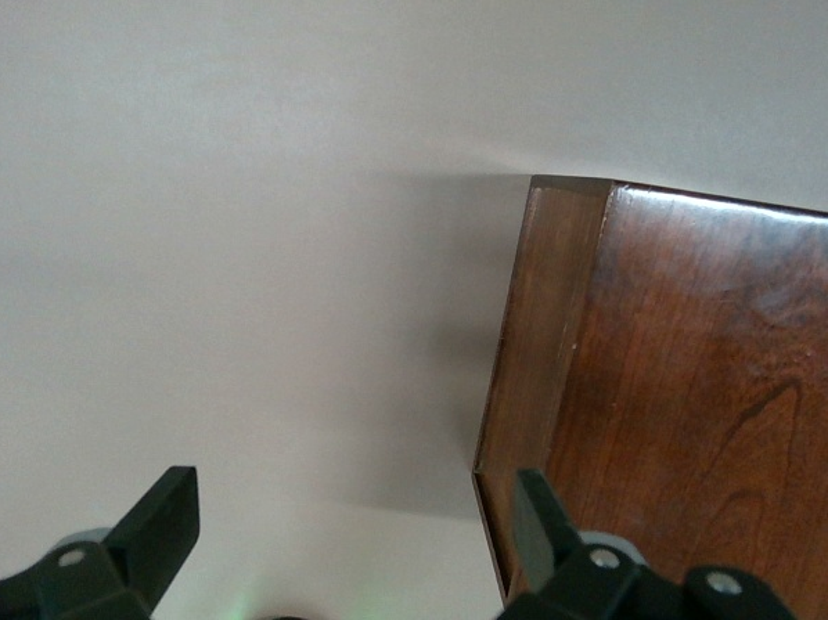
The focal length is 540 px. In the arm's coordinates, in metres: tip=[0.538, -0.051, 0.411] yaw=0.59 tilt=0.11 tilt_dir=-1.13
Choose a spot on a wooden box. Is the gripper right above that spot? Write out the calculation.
Wooden box: pixel (675, 399)
Where the gripper would land: (385, 277)
Offset right in the picture ≈ 0.208 m
Offset up in the picture ≈ -0.056 m
Picture right, in the arm's axes = (cos(yaw), sin(yaw)) = (cos(0.59), sin(0.59)) = (0.831, 0.556)
Picture up, in the arm's axes = (-sin(yaw), cos(yaw)) = (-0.556, 0.831)
Move = offset right × picture right + offset up × picture up = 0.208 × (0.831, 0.556) + (-0.056) × (-0.556, 0.831) = (0.204, 0.069) m
Target = tip + move = (0.538, -0.051) + (0.204, 0.069) = (0.742, 0.018) m
Distance to move = √(0.204² + 0.069²) = 0.215 m
Lined up (within 0.02 m)? 0.215 ≥ 0.02, so no
